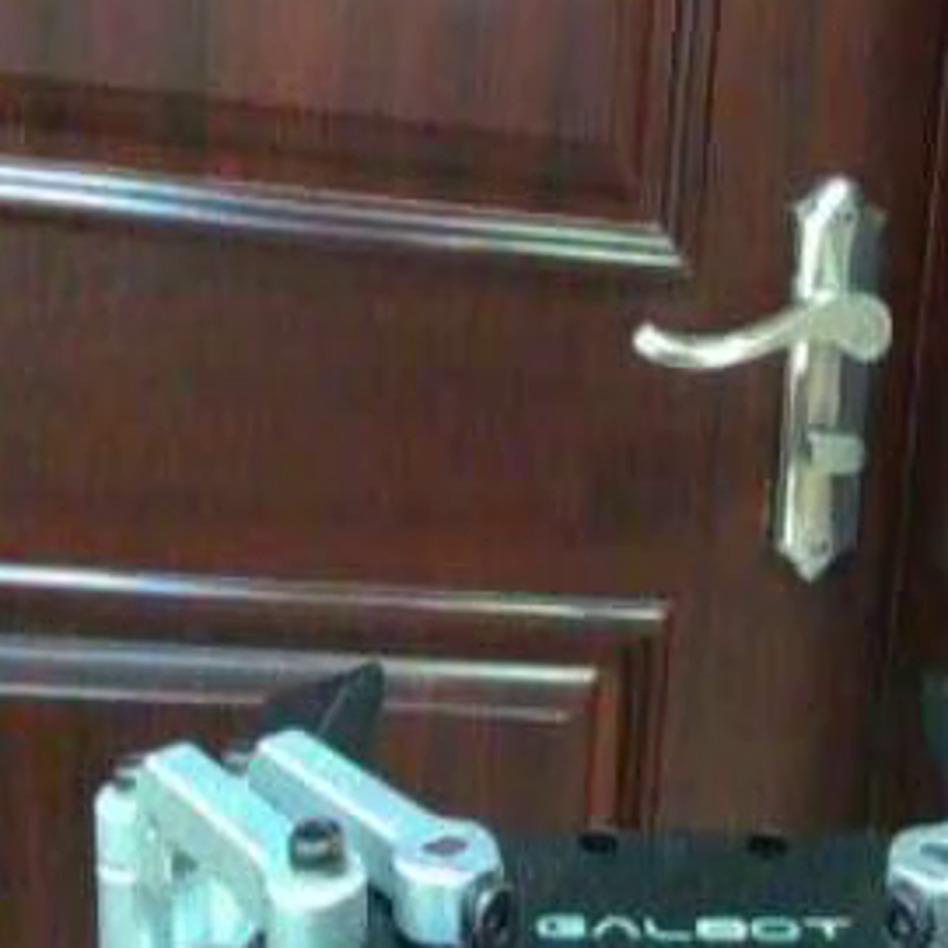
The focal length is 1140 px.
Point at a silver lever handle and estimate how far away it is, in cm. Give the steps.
Location: (844, 320)
Edge pixels: (634, 338), (889, 325)
Size in pixels = √((889 − 634)² + (338 − 325)²) = 255 px
Actual size ≈ 11.3 cm
Depth = focal length × actual size ÷ size in pixels = 1140 × 11.3 ÷ 255 = 50.5 cm
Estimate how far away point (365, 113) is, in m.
0.505
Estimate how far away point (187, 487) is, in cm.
50.9
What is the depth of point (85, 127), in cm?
48.9
